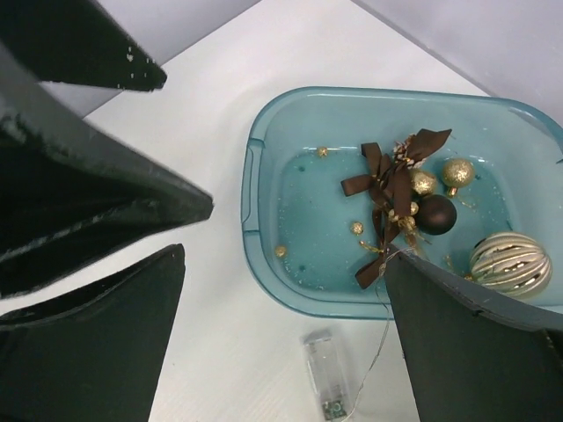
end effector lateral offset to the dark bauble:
right: 17.1 cm
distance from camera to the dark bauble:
38.4 cm
